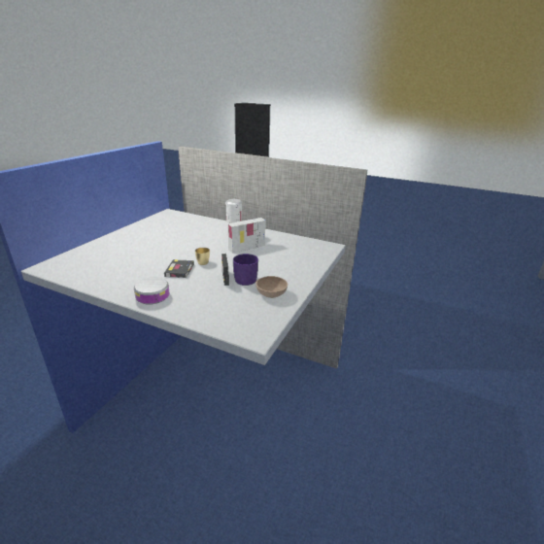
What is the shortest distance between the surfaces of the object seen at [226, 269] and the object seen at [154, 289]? 14.4 cm
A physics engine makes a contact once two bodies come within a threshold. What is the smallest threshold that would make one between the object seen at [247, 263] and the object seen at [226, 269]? 1.3 cm
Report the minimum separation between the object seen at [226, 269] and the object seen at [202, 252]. 5.7 cm
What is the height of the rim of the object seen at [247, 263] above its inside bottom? 6.1 cm
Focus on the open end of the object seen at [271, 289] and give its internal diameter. 7.7 cm
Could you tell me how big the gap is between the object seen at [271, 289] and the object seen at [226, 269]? 7.9 cm
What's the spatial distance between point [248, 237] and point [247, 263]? 17.0 cm
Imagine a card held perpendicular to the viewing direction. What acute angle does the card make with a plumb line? 28°
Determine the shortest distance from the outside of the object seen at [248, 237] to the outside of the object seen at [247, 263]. 14.5 cm
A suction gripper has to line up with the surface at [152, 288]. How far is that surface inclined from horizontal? 2°
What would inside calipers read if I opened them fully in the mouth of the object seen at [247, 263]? 6.8 cm
